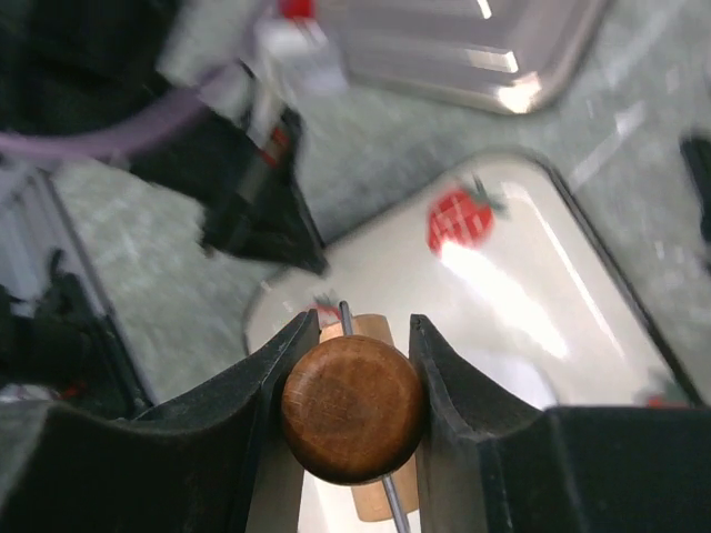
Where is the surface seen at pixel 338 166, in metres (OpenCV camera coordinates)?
(-0.014, -0.087, 0.417)

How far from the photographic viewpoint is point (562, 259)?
0.30 m

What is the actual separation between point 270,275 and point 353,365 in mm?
333

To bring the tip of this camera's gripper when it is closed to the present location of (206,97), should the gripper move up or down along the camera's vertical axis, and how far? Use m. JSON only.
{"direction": "up", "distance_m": 0.115}

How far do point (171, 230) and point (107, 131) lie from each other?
248 mm

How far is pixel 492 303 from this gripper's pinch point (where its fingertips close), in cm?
19.2

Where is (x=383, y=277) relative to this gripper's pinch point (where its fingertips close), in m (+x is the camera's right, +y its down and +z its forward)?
(0.019, -0.010, 0.214)

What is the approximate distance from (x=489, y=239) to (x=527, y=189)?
4.3 centimetres

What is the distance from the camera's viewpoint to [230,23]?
54.4 centimetres

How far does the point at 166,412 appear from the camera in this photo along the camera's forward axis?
7.5 centimetres

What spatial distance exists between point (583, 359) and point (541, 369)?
26mm

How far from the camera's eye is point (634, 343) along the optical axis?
0.884 feet

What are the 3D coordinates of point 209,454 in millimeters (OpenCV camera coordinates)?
(-18, 23, 60)

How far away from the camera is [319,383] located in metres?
0.10

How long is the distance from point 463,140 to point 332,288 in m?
0.15

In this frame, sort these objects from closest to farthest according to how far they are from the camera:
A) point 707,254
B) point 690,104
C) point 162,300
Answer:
point 707,254
point 690,104
point 162,300

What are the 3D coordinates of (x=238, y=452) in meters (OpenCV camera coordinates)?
(-0.017, 0.027, 0.072)

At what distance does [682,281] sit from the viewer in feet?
0.89

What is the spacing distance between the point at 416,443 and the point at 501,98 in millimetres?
318

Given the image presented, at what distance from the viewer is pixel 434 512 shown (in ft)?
0.28

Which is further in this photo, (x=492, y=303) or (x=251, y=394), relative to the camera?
(x=492, y=303)

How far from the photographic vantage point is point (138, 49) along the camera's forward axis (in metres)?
0.24

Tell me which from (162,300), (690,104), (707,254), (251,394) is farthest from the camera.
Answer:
(162,300)

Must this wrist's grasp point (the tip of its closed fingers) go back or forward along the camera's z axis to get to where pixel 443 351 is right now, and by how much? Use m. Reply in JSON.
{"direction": "back", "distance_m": 0.042}

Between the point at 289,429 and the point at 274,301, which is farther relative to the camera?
the point at 274,301

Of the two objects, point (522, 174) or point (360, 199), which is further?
point (360, 199)

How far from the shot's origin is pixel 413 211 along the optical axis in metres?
0.36
